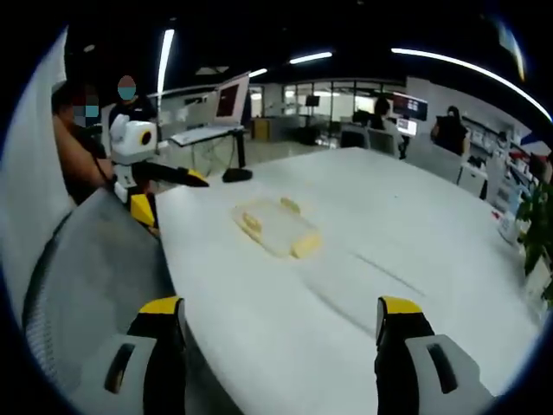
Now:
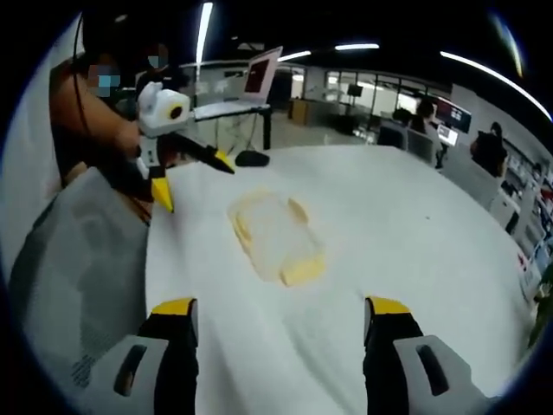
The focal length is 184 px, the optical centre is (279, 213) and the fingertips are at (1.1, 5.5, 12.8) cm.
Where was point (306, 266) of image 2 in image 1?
[308, 243]
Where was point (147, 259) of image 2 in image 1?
[167, 259]
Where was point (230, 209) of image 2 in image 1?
[231, 213]
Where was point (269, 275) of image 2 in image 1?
[281, 254]
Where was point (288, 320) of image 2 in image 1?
[306, 280]
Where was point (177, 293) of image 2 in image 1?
[203, 280]
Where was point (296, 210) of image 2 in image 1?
[288, 205]
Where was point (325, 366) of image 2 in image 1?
[345, 306]
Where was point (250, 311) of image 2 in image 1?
[273, 280]
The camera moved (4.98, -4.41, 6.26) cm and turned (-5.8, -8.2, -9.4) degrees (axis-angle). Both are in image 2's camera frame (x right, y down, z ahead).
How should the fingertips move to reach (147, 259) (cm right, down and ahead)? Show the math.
Match in image 1: (167, 259)
Lens distortion: too large to triangulate
Depth ≈ 23.0 cm
Right of the camera ≈ -21.0 cm
Down from the camera ≈ 7.4 cm
From the fingertips = (right, down, depth) - fingertips = (-21.0, 7.4, 23.0) - (1.1, 5.5, 12.8) = (-22.1, 1.9, 10.2) cm
Between the fingers? no
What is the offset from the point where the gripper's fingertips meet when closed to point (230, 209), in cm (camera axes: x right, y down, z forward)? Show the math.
Match in image 1: (231, 213)
Lens distortion: small
With the camera's turn undone = (231, 213) rotated by (5.8, 8.2, 9.4) degrees = (260, 189)
Disparity in x = 260 - 230 = 30 px
Pixels from centre = 260 - 279 = -19 px
Depth = (focal length · move right - pixels from centre · move ahead) / disparity = (184 · 4.98 - (-19) · 6.26) / 30 = (916.32 - (-118.94)) / 30 = 1035.26 / 30 = 34.5 cm
Right of the camera ≈ -9.4 cm
Down from the camera ≈ -0.7 cm
From the fingertips = (right, down, depth) - fingertips = (-9.4, -0.7, 34.5) - (1.1, 5.5, 12.8) = (-10.5, -6.2, 21.7) cm
Between the fingers? no
